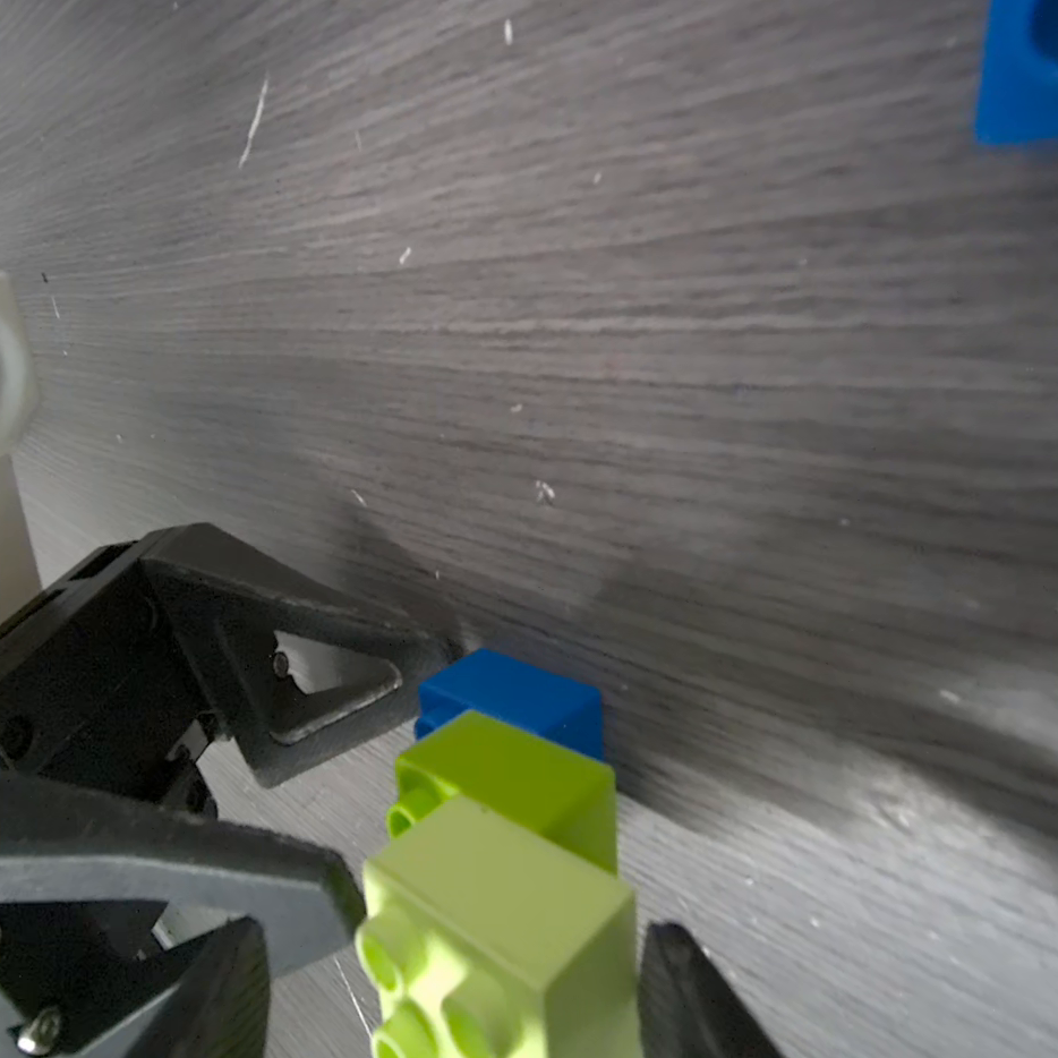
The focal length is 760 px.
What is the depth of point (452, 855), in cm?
10.5
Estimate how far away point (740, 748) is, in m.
0.12
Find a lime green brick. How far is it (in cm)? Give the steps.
Pixel: (481, 761)
Opposite edges: (395, 768), (615, 803)
Size in pixels = sqrt((615 - 395)^2 + (803 - 768)^2) = 223 px
Real size: about 3.6 cm
Depth = focal length * real size / size in pixels = 760 * 3.6 / 223 = 12.3 cm
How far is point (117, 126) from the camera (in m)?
0.24
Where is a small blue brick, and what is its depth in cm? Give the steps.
Pixel: (489, 681)
Opposite edges: (420, 689), (601, 713)
Size in pixels = sqrt((601 - 420)^2 + (713 - 689)^2) = 183 px
Real size: about 3.6 cm
Depth = focal length * real size / size in pixels = 760 * 3.6 / 183 = 15.0 cm
